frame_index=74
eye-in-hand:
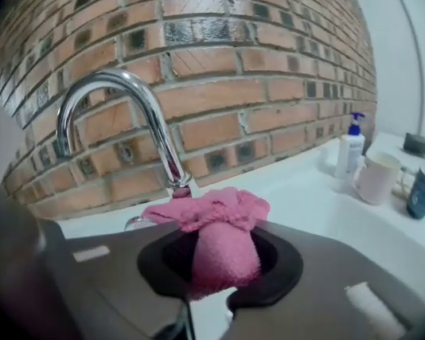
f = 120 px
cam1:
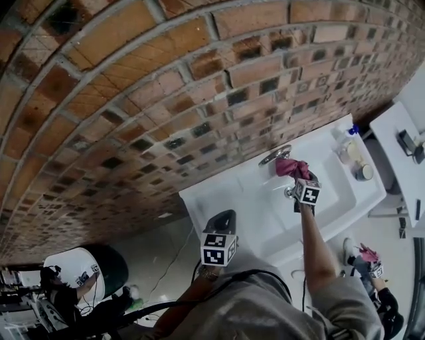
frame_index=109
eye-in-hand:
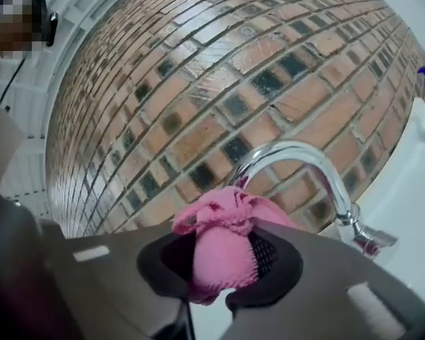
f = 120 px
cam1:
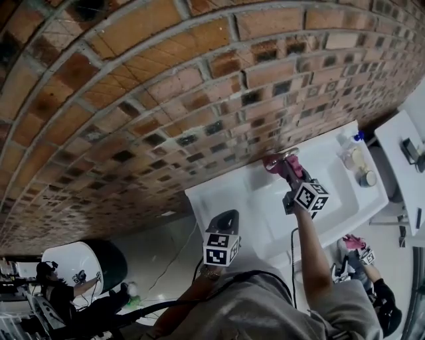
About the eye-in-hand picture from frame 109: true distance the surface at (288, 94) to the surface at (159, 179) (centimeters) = 29
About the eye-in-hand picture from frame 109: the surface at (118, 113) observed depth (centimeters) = 25
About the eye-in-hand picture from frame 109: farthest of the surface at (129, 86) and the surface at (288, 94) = surface at (129, 86)
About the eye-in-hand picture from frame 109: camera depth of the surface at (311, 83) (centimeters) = 14
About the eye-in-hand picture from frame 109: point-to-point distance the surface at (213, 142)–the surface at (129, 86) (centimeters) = 27
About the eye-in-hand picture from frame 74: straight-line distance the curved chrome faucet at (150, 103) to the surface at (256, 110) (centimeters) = 19
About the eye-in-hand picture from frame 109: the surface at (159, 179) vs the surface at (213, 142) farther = surface at (159, 179)
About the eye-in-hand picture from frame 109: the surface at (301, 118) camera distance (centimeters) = 15
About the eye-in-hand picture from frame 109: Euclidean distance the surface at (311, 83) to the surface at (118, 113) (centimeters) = 43
